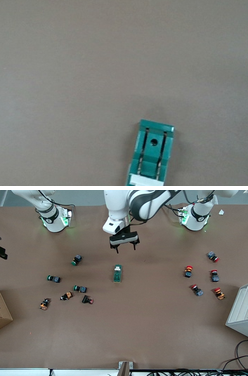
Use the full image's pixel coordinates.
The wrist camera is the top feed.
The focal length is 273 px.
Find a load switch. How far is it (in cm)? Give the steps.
Pixel: (149, 170)
Edges: (129, 167), (165, 175)
Apparent size = √((165 - 129)² + (175 - 167)²) = 37 px
True size ≈ 4.4 cm
Distance from the camera = focal length · true size / apparent size = 273 · 4.4 / 37 = 32.5 cm
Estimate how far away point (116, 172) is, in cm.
36.6
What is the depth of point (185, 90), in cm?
37.6
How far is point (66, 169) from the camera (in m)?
0.374
